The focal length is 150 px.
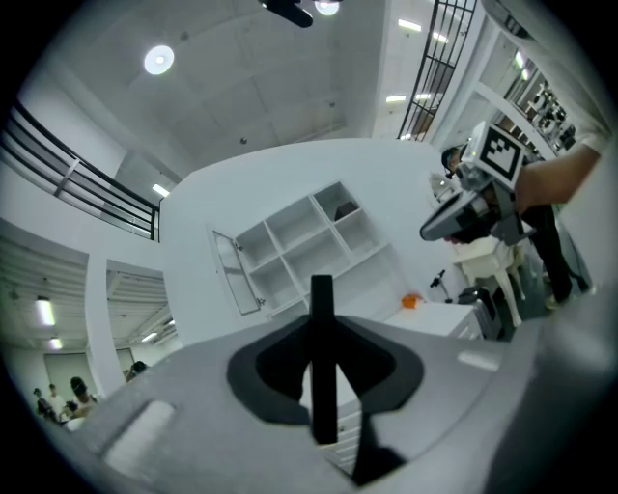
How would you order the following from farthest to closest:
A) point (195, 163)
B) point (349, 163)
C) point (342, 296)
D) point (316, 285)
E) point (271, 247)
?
point (195, 163), point (349, 163), point (271, 247), point (342, 296), point (316, 285)

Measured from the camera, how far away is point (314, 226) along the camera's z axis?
53.60 inches

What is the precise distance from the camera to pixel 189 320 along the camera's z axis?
47.73 inches

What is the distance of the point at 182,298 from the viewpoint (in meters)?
1.30

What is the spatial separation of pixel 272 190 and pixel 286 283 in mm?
1023

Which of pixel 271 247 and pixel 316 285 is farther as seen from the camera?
pixel 271 247

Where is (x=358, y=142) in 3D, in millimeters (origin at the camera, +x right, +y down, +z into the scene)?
(605, -1385, 1667)

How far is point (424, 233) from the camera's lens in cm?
18.9

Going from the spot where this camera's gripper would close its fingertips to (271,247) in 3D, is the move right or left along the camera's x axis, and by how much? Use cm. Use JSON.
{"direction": "left", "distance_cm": 40.3}

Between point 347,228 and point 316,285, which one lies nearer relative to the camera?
point 316,285

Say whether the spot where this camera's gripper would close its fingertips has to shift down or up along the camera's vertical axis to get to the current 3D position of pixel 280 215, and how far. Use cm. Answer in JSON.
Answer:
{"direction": "up", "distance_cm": 31.0}

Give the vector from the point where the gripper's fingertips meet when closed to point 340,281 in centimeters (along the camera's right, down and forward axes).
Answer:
(21.9, 25.1, 108.9)

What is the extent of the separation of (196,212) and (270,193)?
111.9 centimetres

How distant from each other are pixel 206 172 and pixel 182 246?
4.158 ft

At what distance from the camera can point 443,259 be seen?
1118 millimetres

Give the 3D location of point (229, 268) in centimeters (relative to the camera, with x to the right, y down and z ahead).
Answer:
(-56.5, 15.7, 89.3)

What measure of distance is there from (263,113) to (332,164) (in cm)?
372.4

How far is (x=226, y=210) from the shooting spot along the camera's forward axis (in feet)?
5.10

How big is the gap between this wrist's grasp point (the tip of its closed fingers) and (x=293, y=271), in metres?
1.05

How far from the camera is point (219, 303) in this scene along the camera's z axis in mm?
1235

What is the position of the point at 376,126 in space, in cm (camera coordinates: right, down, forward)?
(206.1, -391.9, 379.7)

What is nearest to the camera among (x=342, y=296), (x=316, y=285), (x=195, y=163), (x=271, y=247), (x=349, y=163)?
(x=316, y=285)

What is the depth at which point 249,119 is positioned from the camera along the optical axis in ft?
10.50

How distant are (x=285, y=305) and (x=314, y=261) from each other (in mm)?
454

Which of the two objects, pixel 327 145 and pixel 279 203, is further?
pixel 327 145

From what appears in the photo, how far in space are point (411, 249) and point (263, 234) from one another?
4.543 ft

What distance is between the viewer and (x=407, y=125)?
304.0cm
